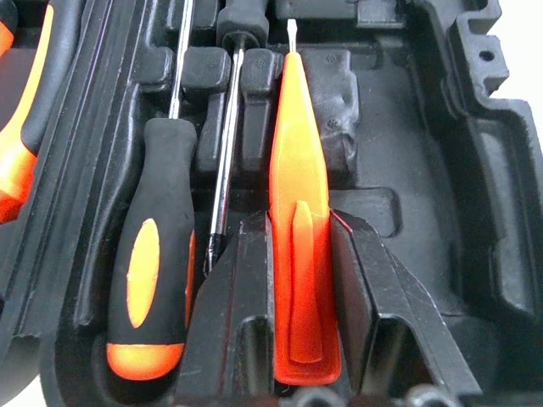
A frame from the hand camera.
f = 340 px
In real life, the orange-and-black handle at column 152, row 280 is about 3 inches long.
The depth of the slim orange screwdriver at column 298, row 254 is 3 inches.
